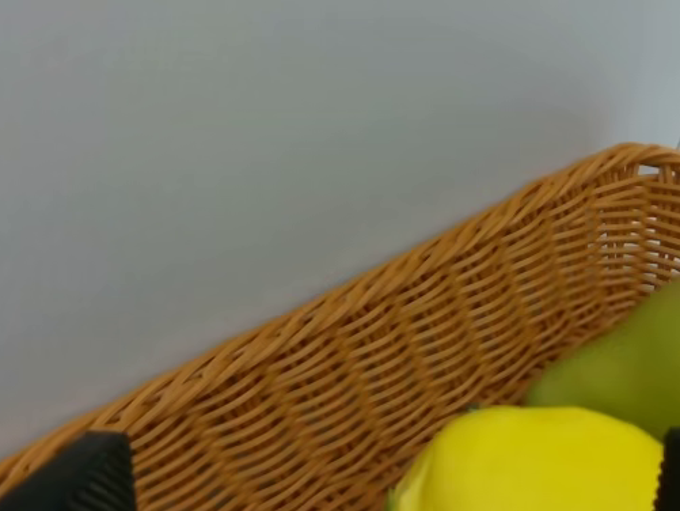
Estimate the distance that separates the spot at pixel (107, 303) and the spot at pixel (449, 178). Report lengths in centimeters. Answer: 14.3 cm.
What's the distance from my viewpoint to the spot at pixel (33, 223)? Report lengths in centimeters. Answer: 24.4 cm.
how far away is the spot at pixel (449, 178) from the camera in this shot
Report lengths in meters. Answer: 0.335 m.
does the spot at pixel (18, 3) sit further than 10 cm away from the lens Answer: Yep.
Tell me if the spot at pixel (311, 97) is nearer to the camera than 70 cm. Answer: Yep.
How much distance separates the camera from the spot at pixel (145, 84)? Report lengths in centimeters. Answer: 23.2 cm.
